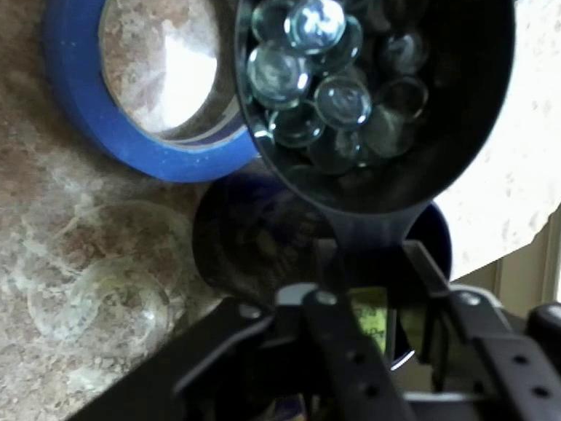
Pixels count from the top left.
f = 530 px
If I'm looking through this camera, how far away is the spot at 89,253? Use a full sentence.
The camera is separated from the spot at 89,253 by 23.6 cm.
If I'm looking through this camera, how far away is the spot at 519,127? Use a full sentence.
The camera is separated from the spot at 519,127 by 42.2 cm.
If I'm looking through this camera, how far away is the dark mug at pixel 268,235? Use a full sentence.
The camera is separated from the dark mug at pixel 268,235 by 21.8 cm.
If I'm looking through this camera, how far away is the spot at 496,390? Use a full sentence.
The camera is separated from the spot at 496,390 by 9.0 cm.
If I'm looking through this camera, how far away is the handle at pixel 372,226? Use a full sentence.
The camera is separated from the handle at pixel 372,226 by 16.0 cm.
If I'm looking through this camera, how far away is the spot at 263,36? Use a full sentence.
The camera is separated from the spot at 263,36 by 16.4 cm.
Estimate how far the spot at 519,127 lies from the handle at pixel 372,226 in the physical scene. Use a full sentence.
Between the handle at pixel 372,226 and the spot at 519,127, the distance is 31.5 cm.
